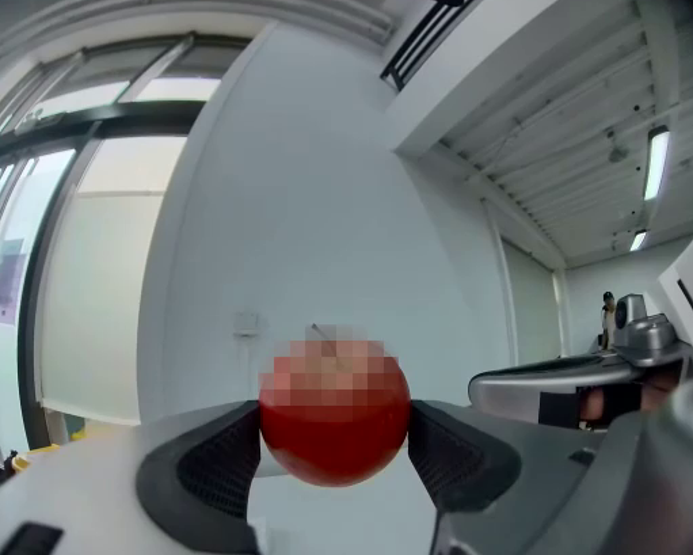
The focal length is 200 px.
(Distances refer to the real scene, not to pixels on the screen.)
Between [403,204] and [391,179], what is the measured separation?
16.6 centimetres

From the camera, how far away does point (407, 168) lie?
1.268 m

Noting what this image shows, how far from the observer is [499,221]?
2016mm

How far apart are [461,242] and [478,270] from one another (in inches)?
9.56

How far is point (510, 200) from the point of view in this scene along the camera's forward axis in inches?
77.27

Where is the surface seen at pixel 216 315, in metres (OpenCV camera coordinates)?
(-0.423, 0.116, 0.583)

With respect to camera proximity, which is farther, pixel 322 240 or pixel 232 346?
pixel 322 240

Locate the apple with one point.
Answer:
[334, 414]

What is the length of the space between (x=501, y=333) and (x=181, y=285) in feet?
6.446

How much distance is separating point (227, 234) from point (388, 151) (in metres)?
1.111

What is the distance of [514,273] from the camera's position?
7.131ft

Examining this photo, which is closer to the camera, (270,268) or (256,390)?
(256,390)

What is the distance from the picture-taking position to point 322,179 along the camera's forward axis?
3.021ft

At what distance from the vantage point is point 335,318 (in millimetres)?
767

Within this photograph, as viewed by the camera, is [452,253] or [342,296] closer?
[342,296]

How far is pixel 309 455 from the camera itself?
0.189ft

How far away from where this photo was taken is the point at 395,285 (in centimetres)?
94.3

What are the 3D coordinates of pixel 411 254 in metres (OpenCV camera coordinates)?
(0.338, -0.123, 1.052)
